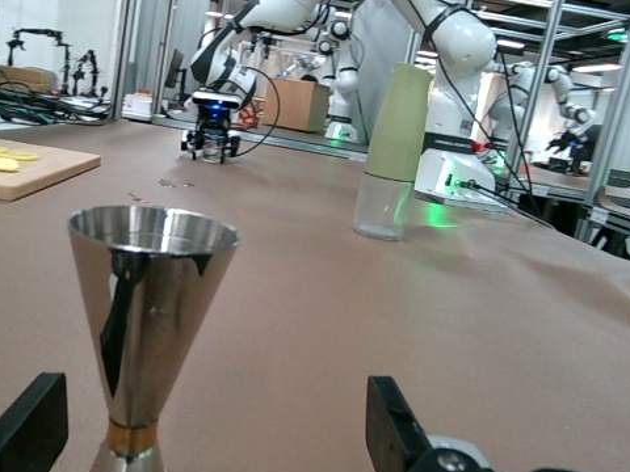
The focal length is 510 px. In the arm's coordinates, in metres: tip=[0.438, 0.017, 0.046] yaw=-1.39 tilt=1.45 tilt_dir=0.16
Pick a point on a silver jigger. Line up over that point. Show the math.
Silver jigger: pixel (151, 262)
Going straight down, the gripper lands at: (219, 385)
Gap right in the picture ≈ -0.020 m
Gap up in the picture ≈ -0.037 m, ignoring height (the point only appears above the landing spot because of the viewpoint)
Picture right, in the arm's axes = (cos(yaw), sin(yaw)) = (cos(-1.39), sin(-1.39)) = (0.180, -0.984)
Picture up, in the arm's axes = (-sin(yaw), cos(yaw)) = (0.984, 0.180)
Move = gap right · picture right + gap up · picture up = -0.020 · (0.180, -0.984) + (-0.037) · (0.984, 0.180) = (-0.040, 0.013) m
Goal = tip + move = (0.438, 0.017) + (-0.040, 0.013) = (0.398, 0.030) m
Distance to move = √((-0.040)² + 0.013²) = 0.042 m
Already lined up (within 0.02 m)? 0.042 ≥ 0.02, so no
